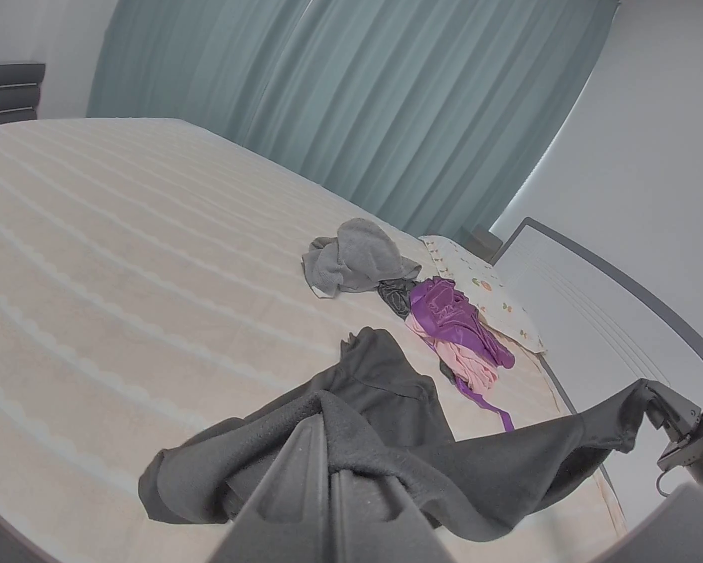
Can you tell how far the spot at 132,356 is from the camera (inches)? 7.9 in
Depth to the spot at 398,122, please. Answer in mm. 1382 mm
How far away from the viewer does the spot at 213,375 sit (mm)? 242 mm
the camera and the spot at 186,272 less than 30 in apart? yes
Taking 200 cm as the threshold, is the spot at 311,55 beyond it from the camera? no
